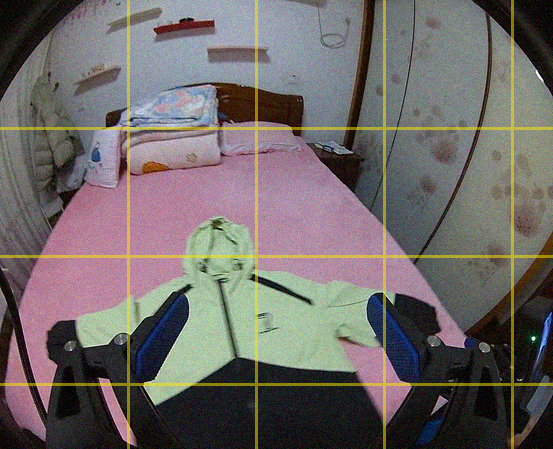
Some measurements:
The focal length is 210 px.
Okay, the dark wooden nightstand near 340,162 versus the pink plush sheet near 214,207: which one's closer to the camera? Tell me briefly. Closer: the pink plush sheet
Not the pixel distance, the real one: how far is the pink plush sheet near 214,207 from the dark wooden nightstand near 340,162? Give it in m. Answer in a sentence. It comes to 1.265 meters.
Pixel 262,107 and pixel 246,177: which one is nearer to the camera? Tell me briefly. Closer: pixel 246,177
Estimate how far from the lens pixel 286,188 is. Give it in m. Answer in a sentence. Pixel 286,188 sits about 1.081 meters away.
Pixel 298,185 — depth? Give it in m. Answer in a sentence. The depth is 1.121 meters.
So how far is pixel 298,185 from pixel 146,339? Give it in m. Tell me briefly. Approximately 1.110 meters.
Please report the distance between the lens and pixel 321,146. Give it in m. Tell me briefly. 1.814 meters.
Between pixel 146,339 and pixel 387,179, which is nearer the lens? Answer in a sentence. I'd say pixel 146,339.
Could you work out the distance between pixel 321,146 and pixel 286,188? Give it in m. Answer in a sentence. My estimate is 0.996 meters.
